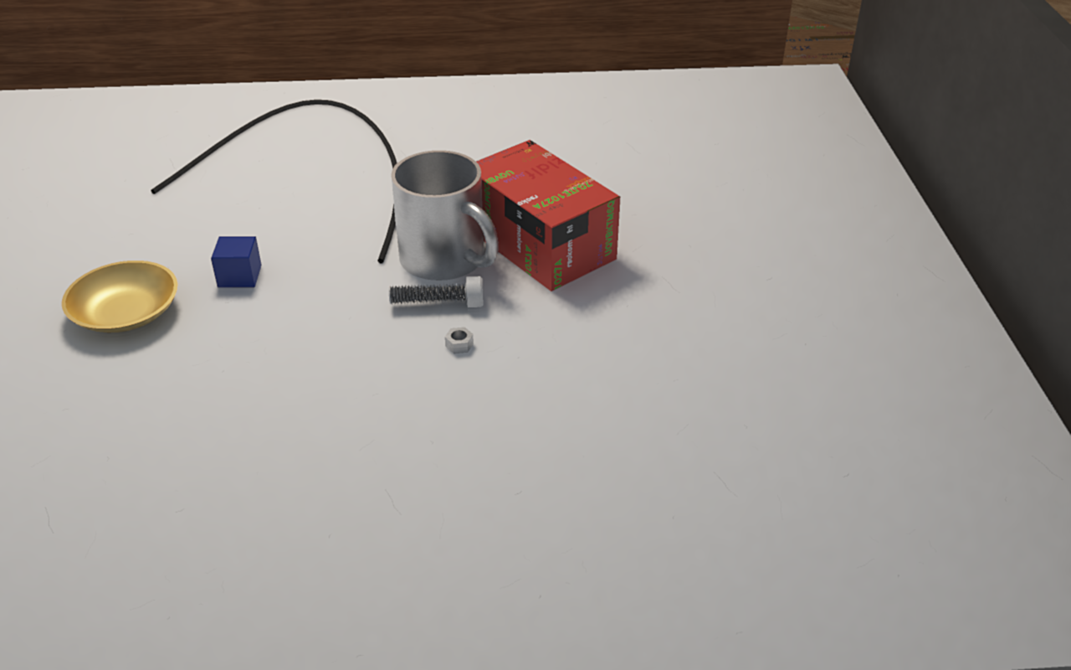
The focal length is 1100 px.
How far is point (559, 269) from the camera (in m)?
0.908
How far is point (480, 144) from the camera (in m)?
1.103
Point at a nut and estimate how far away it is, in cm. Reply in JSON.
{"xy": [461, 336], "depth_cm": 86.6}
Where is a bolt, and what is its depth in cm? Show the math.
Position in the image: (440, 293)
Endpoints: (389, 291), (482, 291)
Apparent size = 482 - 389 = 93 px
Actual size ≈ 7.5 cm
Depth = focal length × actual size / apparent size = 1100 × 7.5 / 93 = 88.7 cm
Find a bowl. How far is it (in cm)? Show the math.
Position in the image: (120, 296)
Endpoints: (62, 308), (177, 285)
Apparent size = √((177 - 62)² + (308 - 285)²) = 117 px
Actual size ≈ 8.9 cm
Depth = focal length × actual size / apparent size = 1100 × 8.9 / 117 = 83.7 cm
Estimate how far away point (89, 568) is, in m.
0.697
